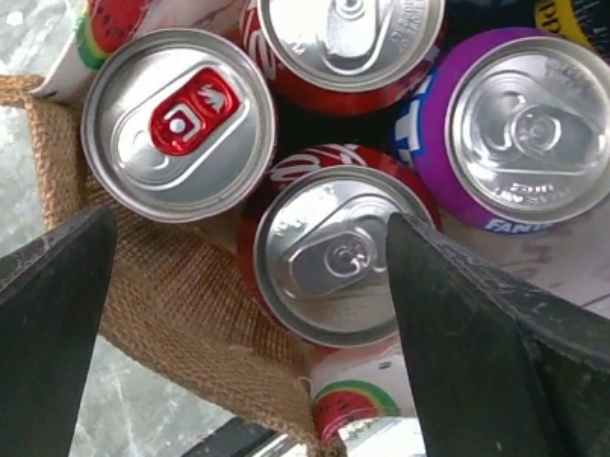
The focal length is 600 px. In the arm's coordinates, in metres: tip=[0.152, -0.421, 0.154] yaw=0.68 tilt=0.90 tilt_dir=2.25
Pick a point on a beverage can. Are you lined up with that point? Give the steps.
Beverage can: pixel (321, 209)
Spot straight below the gripper: (259, 220)
Gap right in the picture ≈ 0.019 m
Gap up in the picture ≈ 0.003 m
Picture right, in the arm's axes = (cos(yaw), sin(yaw)) = (cos(0.68), sin(0.68)) = (0.778, 0.629)
Picture up, in the arm's axes = (-sin(yaw), cos(yaw)) = (-0.629, 0.778)
Move = gap right × picture right + gap up × picture up = 0.019 × (0.778, 0.629) + 0.003 × (-0.629, 0.778) = (0.013, 0.014) m
New position = tip + move = (0.152, -0.421) + (0.013, 0.014) = (0.165, -0.407) m
Length of the move = √(0.013² + 0.014²) = 0.019 m
Lined up (within 0.02 m)? 0.019 < 0.02, so yes
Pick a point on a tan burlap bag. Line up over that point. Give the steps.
Tan burlap bag: pixel (180, 315)
Spot straight below the gripper: (259, 220)
Gap right in the picture ≈ -0.021 m
Gap up in the picture ≈ -0.026 m
Picture right, in the arm's axes = (cos(yaw), sin(yaw)) = (cos(0.68), sin(0.68)) = (0.778, 0.629)
Picture up, in the arm's axes = (-sin(yaw), cos(yaw)) = (-0.629, 0.778)
Move = gap right × picture right + gap up × picture up = -0.021 × (0.778, 0.629) + (-0.026) × (-0.629, 0.778) = (0.000, -0.033) m
New position = tip + move = (0.152, -0.421) + (0.000, -0.033) = (0.152, -0.454) m
Length of the move = √(0.000² + (-0.033)²) = 0.033 m
Lined up already (within 0.02 m)? 0.033 ≥ 0.02, so no
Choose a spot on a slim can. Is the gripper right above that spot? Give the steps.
Slim can: pixel (180, 112)
Spot straight below the gripper: (259, 220)
Gap right in the picture ≈ -0.020 m
Gap up in the picture ≈ 0.030 m
Picture right, in the arm's axes = (cos(yaw), sin(yaw)) = (cos(0.68), sin(0.68)) = (0.778, 0.629)
Picture up, in the arm's axes = (-sin(yaw), cos(yaw)) = (-0.629, 0.778)
Move = gap right × picture right + gap up × picture up = -0.020 × (0.778, 0.629) + 0.030 × (-0.629, 0.778) = (-0.034, 0.011) m
New position = tip + move = (0.152, -0.421) + (-0.034, 0.011) = (0.118, -0.410) m
Length of the move = √((-0.034)² + 0.011²) = 0.036 m
Lined up (within 0.02 m)? 0.036 ≥ 0.02, so no
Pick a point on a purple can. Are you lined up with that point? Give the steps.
Purple can: pixel (516, 130)
Spot straight below the gripper: (259, 220)
Gap right in the picture ≈ 0.075 m
Gap up in the picture ≈ 0.026 m
Picture right, in the arm's axes = (cos(yaw), sin(yaw)) = (cos(0.68), sin(0.68)) = (0.778, 0.629)
Picture up, in the arm's axes = (-sin(yaw), cos(yaw)) = (-0.629, 0.778)
Move = gap right × picture right + gap up × picture up = 0.075 × (0.778, 0.629) + 0.026 × (-0.629, 0.778) = (0.042, 0.067) m
New position = tip + move = (0.152, -0.421) + (0.042, 0.067) = (0.194, -0.354) m
Length of the move = √(0.042² + 0.067²) = 0.079 m
Lined up (within 0.02 m)? 0.079 ≥ 0.02, so no
